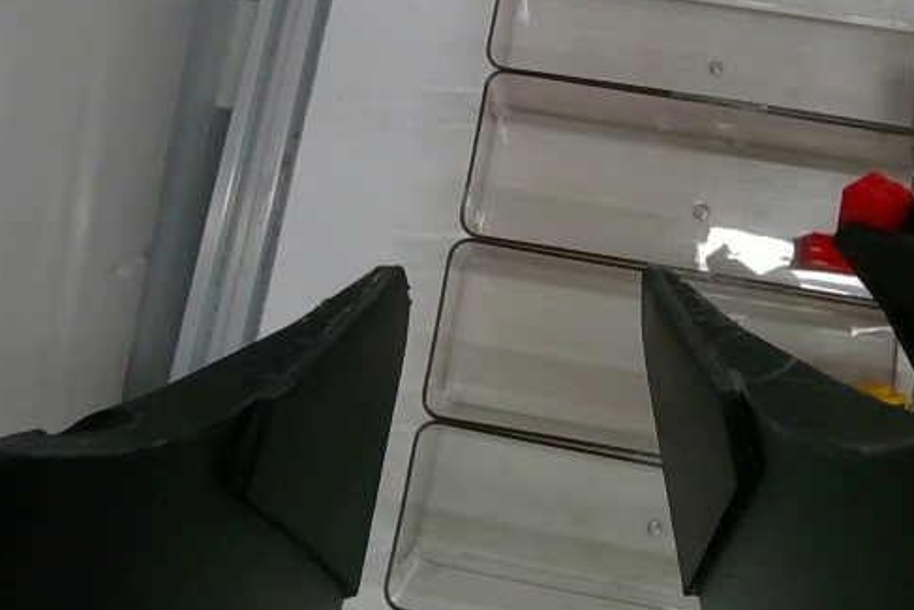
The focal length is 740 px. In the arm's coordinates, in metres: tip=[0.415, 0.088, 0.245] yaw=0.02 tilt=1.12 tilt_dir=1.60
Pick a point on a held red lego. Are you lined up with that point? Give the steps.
Held red lego: at (873, 198)
Where the gripper would land if it went straight down: (547, 338)
Error right in the image ~ 0.117 m
Error up in the image ~ 0.041 m
Image right, in the arm's axes = (cos(yaw), sin(yaw)) = (cos(0.02), sin(0.02)) = (1.000, 0.020)
Image up, in the arm's axes = (-sin(yaw), cos(yaw)) = (-0.020, 1.000)
Move = error right * image right + error up * image up = 0.117 * (1.000, 0.020) + 0.041 * (-0.020, 1.000) = (0.116, 0.043) m
Goal = tip + move = (0.415, 0.088) + (0.116, 0.043) = (0.531, 0.131) m
Length of the move = sqrt(0.116**2 + 0.043**2) = 0.124 m
Lined up (within 0.02 m)? 0.124 >= 0.02, so no
